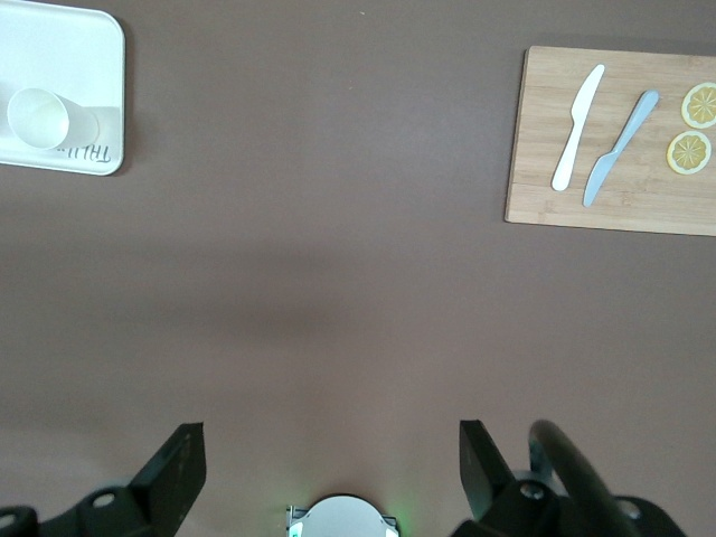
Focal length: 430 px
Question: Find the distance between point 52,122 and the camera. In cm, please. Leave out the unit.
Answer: 60.1

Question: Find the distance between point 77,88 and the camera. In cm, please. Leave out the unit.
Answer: 60.9

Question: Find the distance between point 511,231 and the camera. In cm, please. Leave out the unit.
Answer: 64.0

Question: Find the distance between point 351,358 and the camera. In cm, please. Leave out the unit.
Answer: 68.5

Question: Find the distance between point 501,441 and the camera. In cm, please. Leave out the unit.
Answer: 70.8

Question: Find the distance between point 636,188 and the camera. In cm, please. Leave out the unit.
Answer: 61.5

